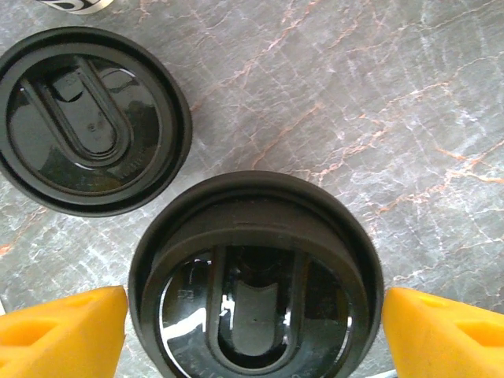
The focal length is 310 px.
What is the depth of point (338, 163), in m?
0.207
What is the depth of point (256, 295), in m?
0.090
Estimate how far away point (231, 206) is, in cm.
10.0
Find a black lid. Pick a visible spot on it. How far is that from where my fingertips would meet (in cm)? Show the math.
Where the fingertips would meet: pixel (256, 302), depth ≈ 9.3 cm
Black lid: pixel (95, 116), depth ≈ 13.6 cm
Ahead = object depth − fingertip depth = 13.6 − 9.3 = 4.3 cm
Right of the fingertips ≈ -7.1 cm
Down from the fingertips ≈ -6.6 cm
Total distance = √(ahead² + right² + down²) = √(4.3² + (-7.1)² + (-6.6)²) = 10.6 cm
